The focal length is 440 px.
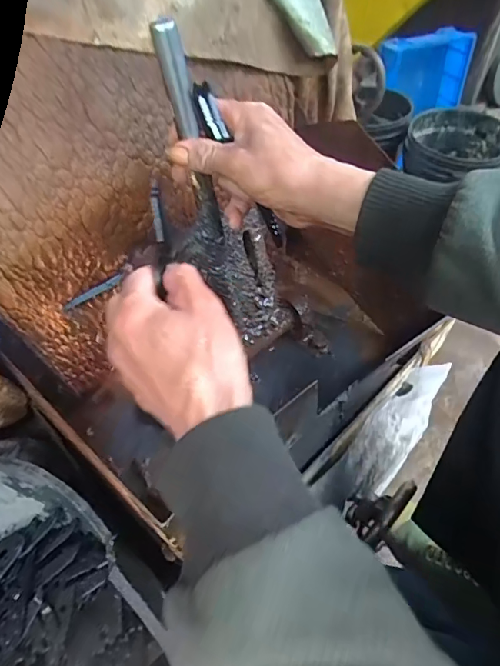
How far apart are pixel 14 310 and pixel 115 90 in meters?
0.209

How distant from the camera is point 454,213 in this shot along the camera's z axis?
0.267 meters

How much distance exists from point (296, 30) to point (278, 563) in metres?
0.528

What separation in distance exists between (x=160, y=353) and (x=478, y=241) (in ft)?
0.647

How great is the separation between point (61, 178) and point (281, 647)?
1.164 ft

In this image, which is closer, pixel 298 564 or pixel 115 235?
pixel 298 564

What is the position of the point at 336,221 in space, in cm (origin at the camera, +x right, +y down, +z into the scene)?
(6.4, -8.2, 32.6)

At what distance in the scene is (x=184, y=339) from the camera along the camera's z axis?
0.788 ft

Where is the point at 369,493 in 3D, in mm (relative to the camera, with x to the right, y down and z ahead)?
(143, 191, 525)

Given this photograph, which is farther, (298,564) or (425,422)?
(425,422)

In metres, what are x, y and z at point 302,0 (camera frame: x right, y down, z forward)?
(0.057, -0.359, 0.475)

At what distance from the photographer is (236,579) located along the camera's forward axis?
0.170 metres

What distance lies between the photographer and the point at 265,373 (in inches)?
22.71

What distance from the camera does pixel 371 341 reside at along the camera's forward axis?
23.82 inches

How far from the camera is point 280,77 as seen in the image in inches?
19.99

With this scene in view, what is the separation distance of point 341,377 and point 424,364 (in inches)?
4.05

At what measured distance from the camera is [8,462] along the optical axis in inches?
14.65

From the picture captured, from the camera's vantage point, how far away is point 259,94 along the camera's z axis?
51.2cm

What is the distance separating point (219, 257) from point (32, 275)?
0.171 m

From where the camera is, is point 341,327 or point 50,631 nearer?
point 50,631

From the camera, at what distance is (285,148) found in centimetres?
31.7

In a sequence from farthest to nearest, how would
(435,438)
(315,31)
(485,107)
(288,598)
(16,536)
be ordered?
(485,107), (435,438), (315,31), (16,536), (288,598)

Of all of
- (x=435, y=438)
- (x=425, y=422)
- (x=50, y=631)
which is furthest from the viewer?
(x=435, y=438)
